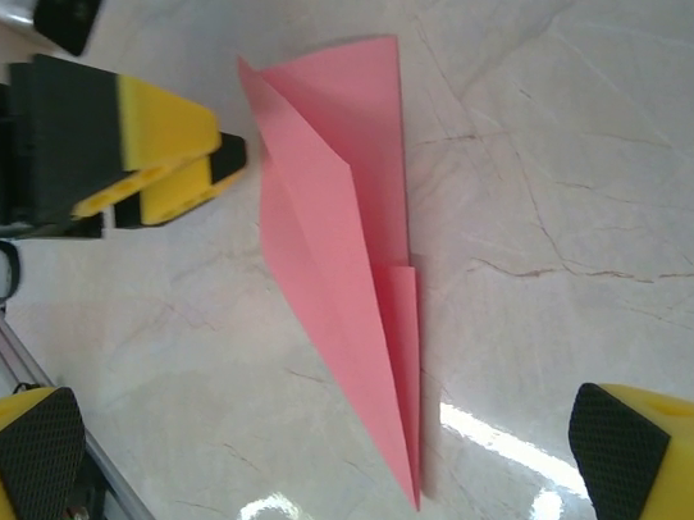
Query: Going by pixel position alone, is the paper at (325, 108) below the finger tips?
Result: no
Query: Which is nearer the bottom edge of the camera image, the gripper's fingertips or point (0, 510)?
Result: point (0, 510)
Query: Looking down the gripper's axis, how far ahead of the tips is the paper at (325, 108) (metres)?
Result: 0.172 metres
